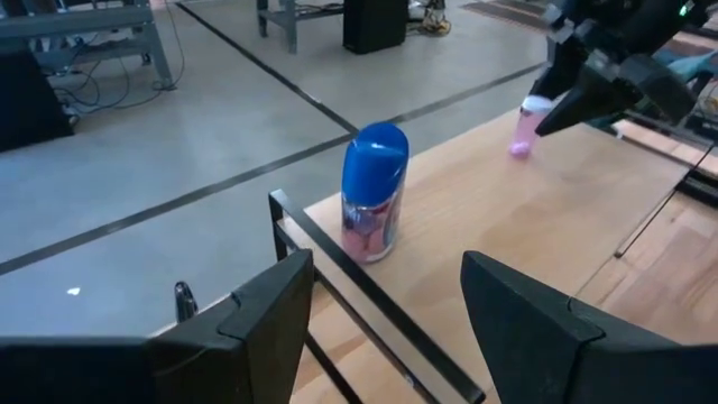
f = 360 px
planar TCP move to the blue cap (centimeters): 0.0 left, then 0.9 up
